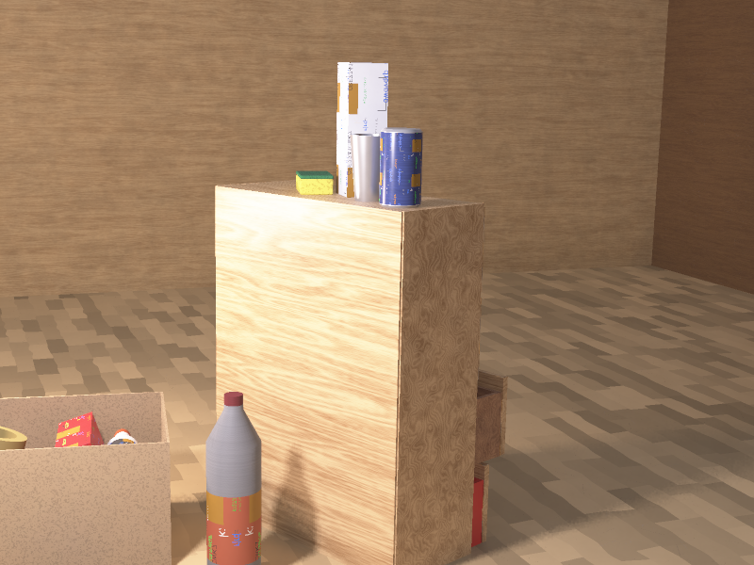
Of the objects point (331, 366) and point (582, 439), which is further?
point (582, 439)

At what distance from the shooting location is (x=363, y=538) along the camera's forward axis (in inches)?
74.00

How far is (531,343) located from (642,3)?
1938 millimetres

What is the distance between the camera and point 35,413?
6.850 feet

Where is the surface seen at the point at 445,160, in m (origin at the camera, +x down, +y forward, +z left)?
(-0.489, 4.562, -0.274)

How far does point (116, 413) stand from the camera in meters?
2.120

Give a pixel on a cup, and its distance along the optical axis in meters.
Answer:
(366, 166), 1.835 meters

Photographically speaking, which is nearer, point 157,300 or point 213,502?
point 213,502

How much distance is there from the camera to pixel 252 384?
2.045 m

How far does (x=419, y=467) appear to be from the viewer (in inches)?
72.60

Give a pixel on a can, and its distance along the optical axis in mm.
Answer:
(401, 168), 1760 mm

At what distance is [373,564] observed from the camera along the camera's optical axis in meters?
1.869

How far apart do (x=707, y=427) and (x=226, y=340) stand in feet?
4.127

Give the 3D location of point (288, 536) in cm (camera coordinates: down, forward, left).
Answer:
(45.0, 202.0, 15.6)

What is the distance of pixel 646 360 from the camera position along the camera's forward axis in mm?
3339

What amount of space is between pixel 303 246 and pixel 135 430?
0.526 m

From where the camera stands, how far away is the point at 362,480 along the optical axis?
186.5 centimetres

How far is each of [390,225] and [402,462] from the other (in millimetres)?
380

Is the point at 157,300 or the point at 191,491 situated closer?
the point at 191,491
